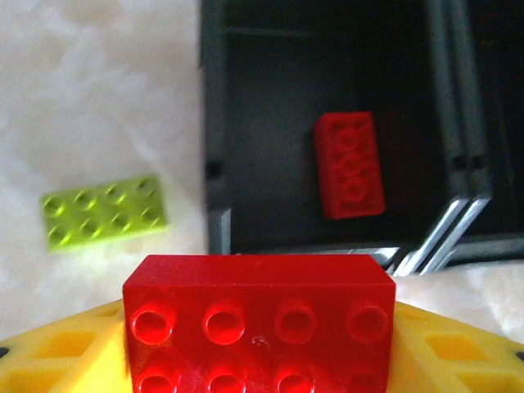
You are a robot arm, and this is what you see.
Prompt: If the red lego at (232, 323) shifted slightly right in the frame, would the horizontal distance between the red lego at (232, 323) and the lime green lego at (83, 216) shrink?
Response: No.

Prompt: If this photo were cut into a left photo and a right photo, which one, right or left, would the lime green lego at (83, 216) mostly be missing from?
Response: Right.

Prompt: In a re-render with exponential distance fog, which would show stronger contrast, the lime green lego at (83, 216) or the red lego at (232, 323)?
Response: The red lego.

